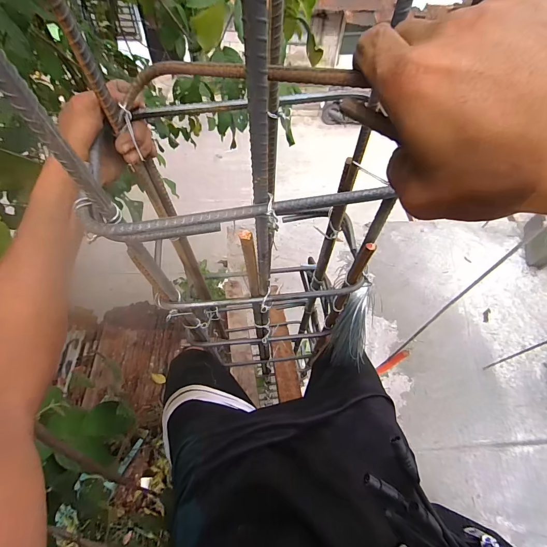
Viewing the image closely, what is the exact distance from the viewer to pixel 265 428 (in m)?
0.54

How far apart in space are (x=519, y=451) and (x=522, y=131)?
89.21 inches

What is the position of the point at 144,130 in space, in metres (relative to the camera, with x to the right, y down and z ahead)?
(-0.135, -0.150, 0.345)

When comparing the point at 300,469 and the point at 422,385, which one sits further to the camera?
the point at 422,385

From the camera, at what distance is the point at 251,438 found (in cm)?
52.5

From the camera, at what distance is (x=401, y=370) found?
1.92 meters

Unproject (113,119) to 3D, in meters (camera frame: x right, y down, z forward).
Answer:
(-0.154, -0.147, 0.315)

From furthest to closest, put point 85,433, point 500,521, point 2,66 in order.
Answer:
point 500,521
point 85,433
point 2,66

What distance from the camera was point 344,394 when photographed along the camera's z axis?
613 millimetres

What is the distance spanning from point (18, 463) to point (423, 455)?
6.549ft

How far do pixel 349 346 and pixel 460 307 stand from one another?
187.9 centimetres

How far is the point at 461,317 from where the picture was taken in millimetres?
2107

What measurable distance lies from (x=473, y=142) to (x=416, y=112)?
1.01 inches

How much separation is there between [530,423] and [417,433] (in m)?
0.64

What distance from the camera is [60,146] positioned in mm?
207

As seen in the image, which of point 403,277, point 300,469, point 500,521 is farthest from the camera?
point 403,277

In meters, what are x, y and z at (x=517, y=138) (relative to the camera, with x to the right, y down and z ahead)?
(0.085, -0.047, 0.115)

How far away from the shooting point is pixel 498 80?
0.12 m

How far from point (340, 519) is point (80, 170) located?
370 millimetres

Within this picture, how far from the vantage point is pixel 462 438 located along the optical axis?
177.0 centimetres

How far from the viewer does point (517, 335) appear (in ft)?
6.96

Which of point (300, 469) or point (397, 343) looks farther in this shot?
point (397, 343)

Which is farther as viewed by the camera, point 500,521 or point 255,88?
point 500,521
